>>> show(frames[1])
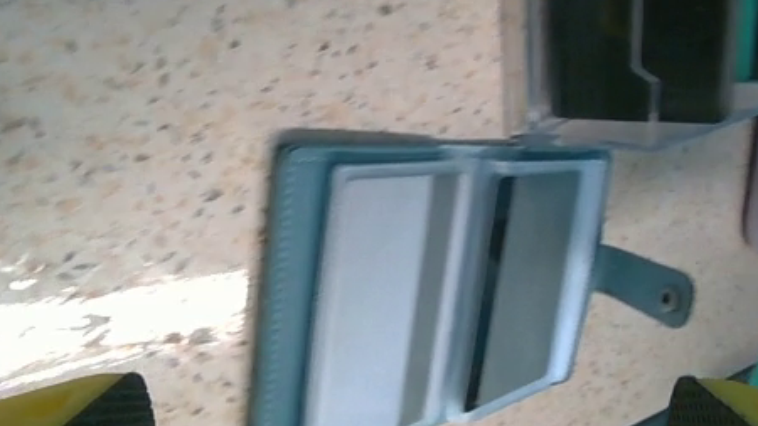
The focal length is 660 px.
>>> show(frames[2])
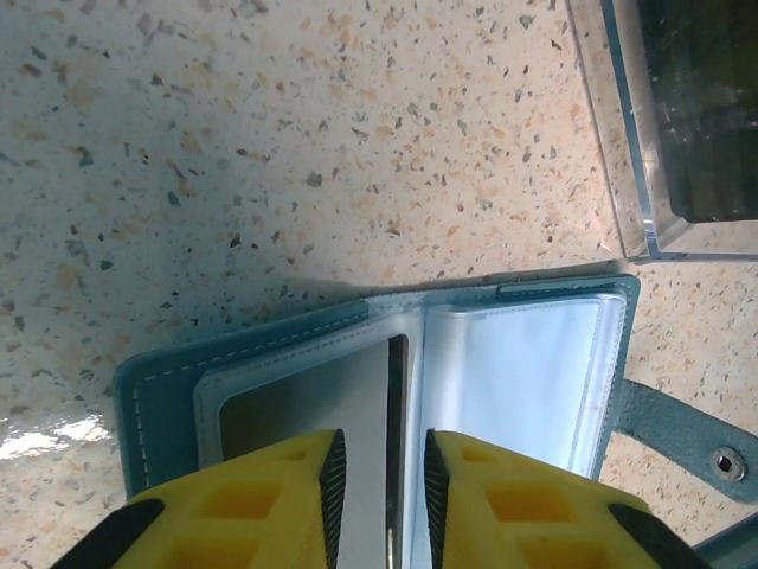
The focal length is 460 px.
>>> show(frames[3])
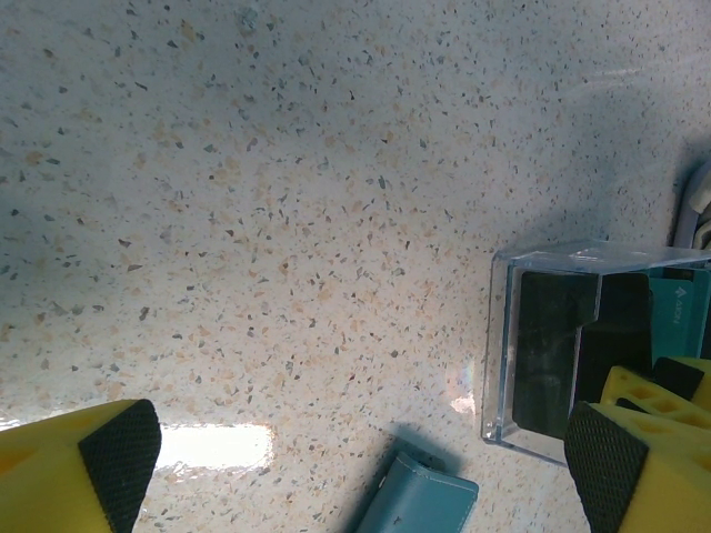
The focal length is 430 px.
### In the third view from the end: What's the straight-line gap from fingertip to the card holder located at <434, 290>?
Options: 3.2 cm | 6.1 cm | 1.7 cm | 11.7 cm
11.7 cm

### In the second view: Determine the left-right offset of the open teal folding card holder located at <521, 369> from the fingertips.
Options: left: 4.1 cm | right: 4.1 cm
right: 4.1 cm

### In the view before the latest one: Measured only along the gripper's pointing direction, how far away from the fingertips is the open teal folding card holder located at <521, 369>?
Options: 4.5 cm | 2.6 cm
4.5 cm

